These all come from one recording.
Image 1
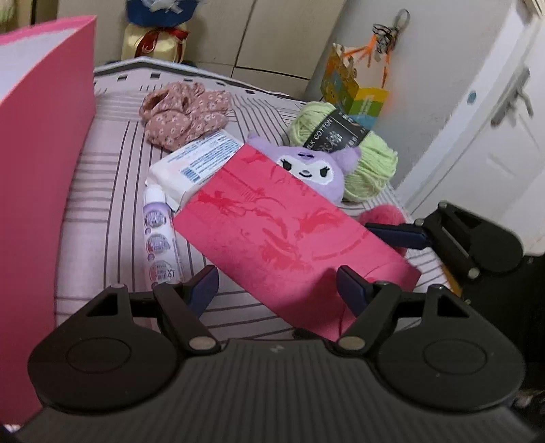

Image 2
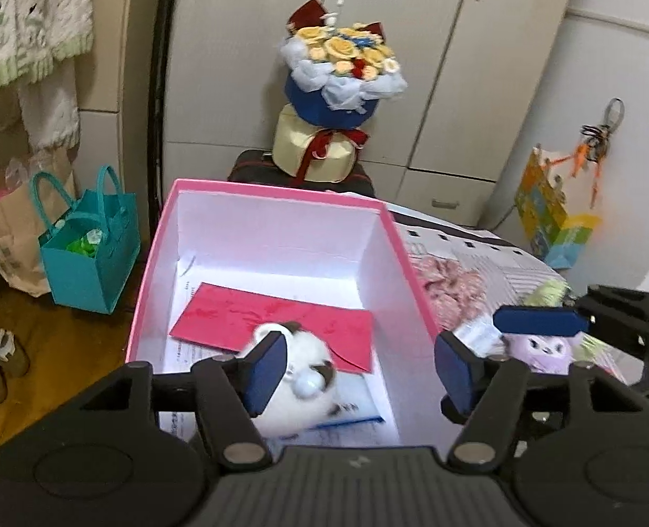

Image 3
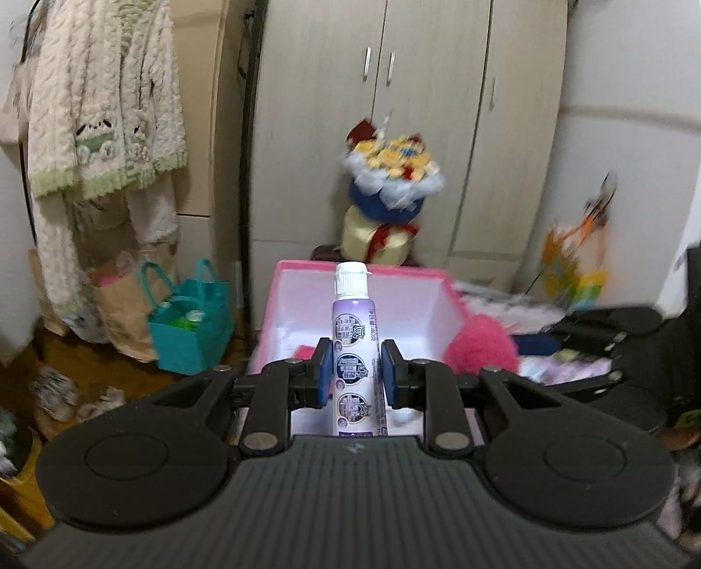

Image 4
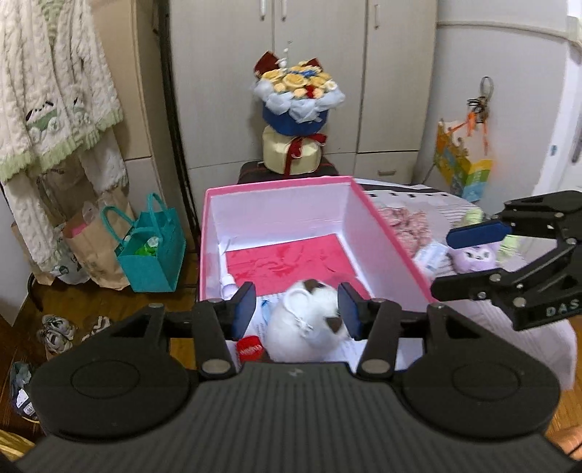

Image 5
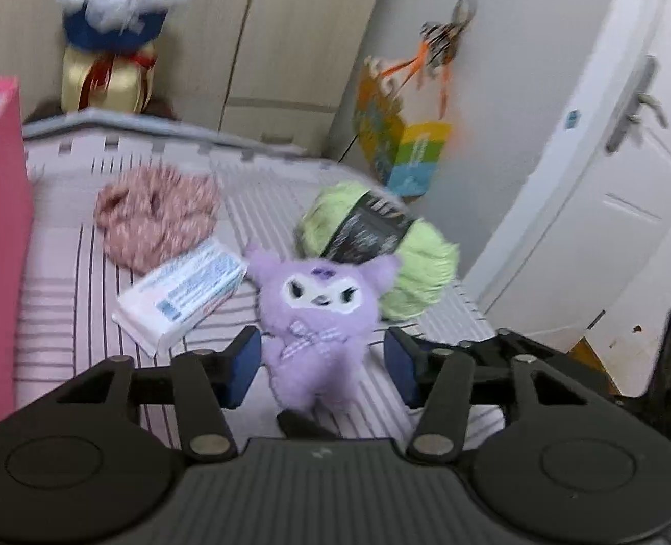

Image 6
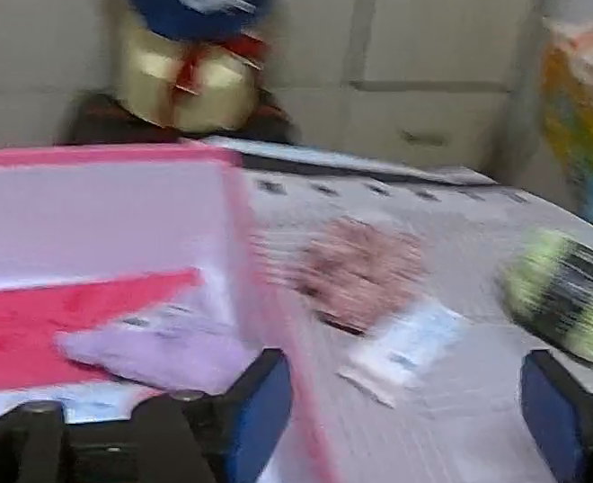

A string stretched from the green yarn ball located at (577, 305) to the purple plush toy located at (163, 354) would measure 29.5 centimeters.
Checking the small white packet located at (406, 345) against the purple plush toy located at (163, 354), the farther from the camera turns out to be the small white packet.
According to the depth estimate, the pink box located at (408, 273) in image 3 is 39.9 centimeters from the camera.
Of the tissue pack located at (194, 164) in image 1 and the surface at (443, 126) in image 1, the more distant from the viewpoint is the surface at (443, 126) in image 1.
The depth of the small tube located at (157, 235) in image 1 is 15.4 centimeters.
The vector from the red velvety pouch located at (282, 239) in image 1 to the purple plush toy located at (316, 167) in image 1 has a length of 7.3 centimeters.
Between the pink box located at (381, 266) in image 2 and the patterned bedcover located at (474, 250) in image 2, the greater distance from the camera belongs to the patterned bedcover.
